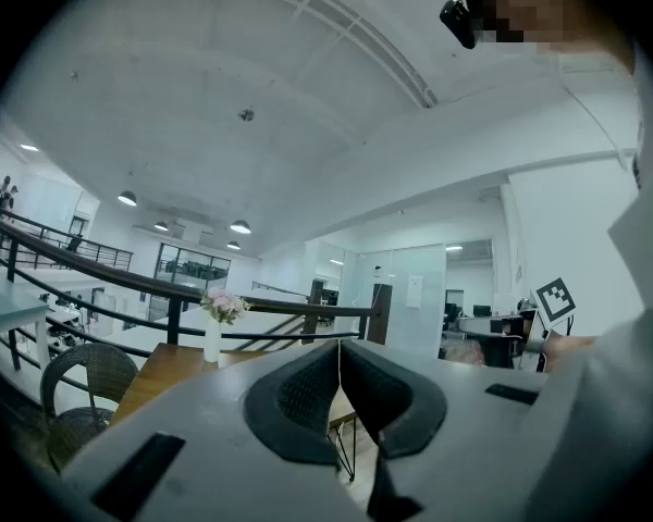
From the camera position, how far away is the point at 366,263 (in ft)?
14.152

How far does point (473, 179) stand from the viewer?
38.21 inches

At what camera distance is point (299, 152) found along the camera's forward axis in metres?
2.671

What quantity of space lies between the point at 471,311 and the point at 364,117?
21.173ft

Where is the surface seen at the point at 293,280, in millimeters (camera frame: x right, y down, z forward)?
(-800, 459, 3899)

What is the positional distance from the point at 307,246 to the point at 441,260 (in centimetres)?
287.3

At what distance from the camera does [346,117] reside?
1900 mm

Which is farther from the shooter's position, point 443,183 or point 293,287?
point 293,287

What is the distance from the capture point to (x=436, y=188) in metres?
1.223

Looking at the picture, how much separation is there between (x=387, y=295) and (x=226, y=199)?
16.033ft

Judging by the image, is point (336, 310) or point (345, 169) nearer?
point (336, 310)

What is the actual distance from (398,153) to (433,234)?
2035 millimetres

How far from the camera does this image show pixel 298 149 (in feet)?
8.553

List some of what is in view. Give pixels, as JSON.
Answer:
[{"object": "table", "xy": [163, 374]}]

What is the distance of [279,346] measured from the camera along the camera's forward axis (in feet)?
7.401

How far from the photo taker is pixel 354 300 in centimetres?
430.6

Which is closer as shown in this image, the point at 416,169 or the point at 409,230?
the point at 416,169

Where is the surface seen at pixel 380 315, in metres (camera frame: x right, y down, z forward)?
(0.524, 0.541, 1.514)
